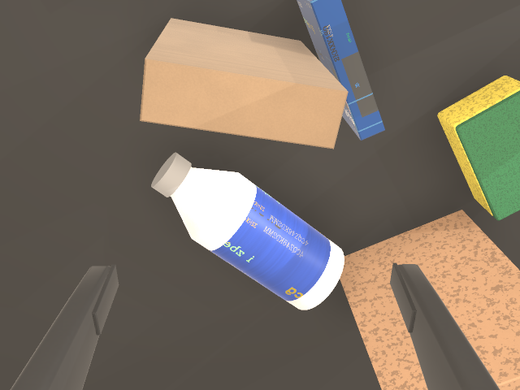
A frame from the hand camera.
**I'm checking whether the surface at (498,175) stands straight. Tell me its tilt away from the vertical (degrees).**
roughly 90 degrees

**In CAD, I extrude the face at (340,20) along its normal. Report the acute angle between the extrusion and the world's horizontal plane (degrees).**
roughly 90 degrees

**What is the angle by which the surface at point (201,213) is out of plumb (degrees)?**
roughly 61 degrees

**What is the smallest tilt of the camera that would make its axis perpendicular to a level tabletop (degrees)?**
roughly 26 degrees

